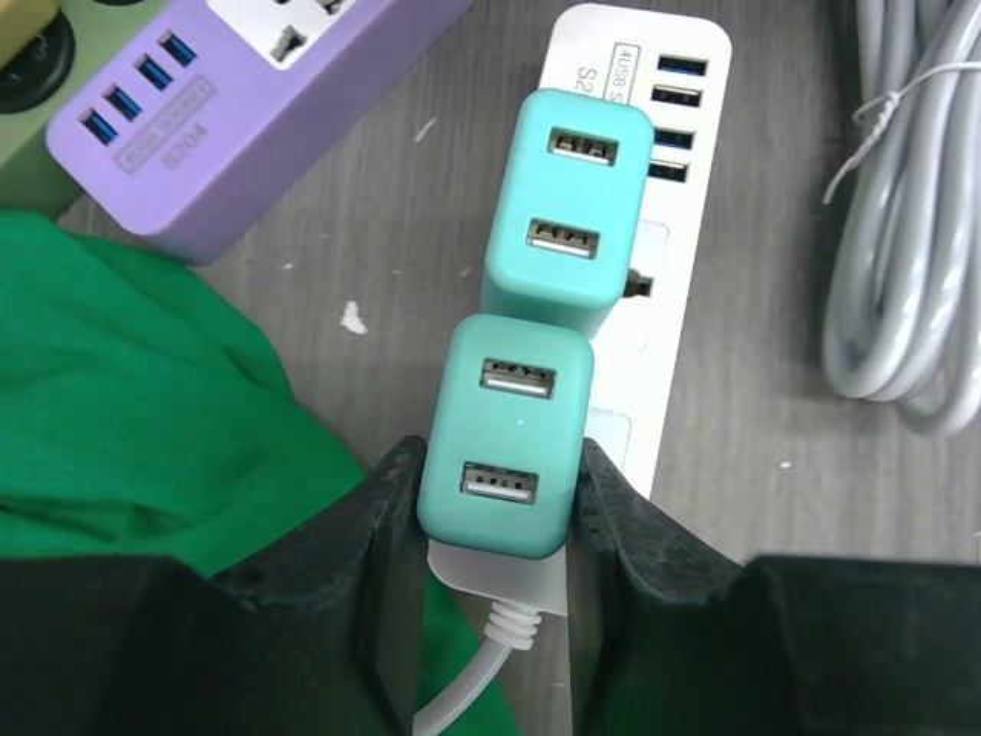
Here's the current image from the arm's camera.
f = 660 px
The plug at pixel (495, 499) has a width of 2.6cm.
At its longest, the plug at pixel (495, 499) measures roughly 4.0cm.
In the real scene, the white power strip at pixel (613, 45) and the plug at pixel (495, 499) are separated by 12.8cm, point to point.
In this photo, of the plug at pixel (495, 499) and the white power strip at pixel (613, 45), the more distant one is the white power strip.
